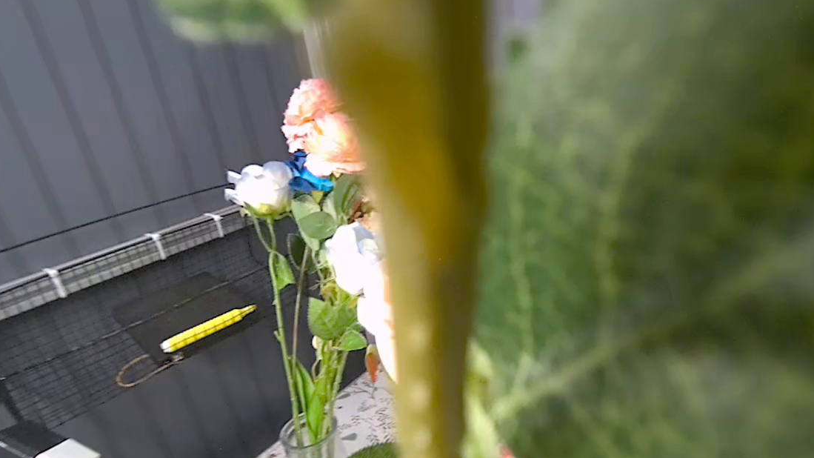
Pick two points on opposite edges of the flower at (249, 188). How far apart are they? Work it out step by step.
Actual size ≈ 7.3 cm
Opposite edges: (227, 188), (290, 188)
Apparent size = 290 − 227 = 63 px
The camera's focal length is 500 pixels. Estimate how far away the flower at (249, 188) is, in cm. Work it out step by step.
Depth = focal length × actual size ÷ apparent size = 500 × 7.3 ÷ 63 = 57.9 cm
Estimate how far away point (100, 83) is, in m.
0.64
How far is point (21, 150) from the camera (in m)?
0.59
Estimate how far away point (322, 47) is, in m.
0.06
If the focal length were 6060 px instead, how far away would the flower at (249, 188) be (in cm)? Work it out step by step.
Depth = focal length × actual size ÷ apparent size = 6060 × 7.3 ÷ 63 = 702.2 cm
